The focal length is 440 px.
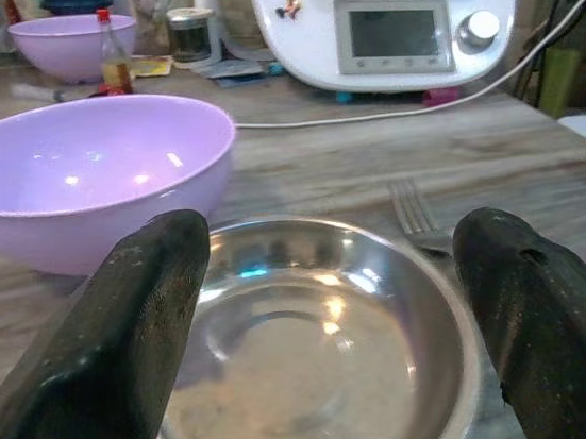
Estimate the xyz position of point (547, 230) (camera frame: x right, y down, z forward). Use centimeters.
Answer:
(15.5, 0.6, 25.9)

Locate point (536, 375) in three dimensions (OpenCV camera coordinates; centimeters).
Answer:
(4.0, 2.5, 7.0)

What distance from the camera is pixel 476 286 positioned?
8.9 cm

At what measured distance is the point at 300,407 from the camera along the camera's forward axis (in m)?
0.17

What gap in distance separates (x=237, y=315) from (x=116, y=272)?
0.14 metres

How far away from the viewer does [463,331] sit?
15.8cm

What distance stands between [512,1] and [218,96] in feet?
1.10

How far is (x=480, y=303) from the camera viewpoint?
0.09 meters

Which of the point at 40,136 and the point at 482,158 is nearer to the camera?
the point at 40,136

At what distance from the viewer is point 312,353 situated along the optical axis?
18.5cm

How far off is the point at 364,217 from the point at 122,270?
215 millimetres

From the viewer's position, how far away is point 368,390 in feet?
0.55

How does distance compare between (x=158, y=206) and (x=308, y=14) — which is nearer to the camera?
(x=158, y=206)

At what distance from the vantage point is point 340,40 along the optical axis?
1.426ft

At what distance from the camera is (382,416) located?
158mm

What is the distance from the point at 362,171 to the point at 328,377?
0.603 ft

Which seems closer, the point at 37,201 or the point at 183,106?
the point at 37,201

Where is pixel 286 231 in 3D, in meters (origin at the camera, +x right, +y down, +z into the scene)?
(-0.003, 0.005, 0.216)

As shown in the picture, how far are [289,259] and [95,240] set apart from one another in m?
0.09

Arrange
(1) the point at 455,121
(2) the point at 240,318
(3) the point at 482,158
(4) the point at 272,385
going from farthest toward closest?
(1) the point at 455,121
(3) the point at 482,158
(2) the point at 240,318
(4) the point at 272,385

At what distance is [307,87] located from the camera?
49.0cm

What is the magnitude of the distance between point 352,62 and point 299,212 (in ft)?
0.74

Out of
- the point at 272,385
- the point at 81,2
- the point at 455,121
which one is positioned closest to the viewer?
the point at 272,385
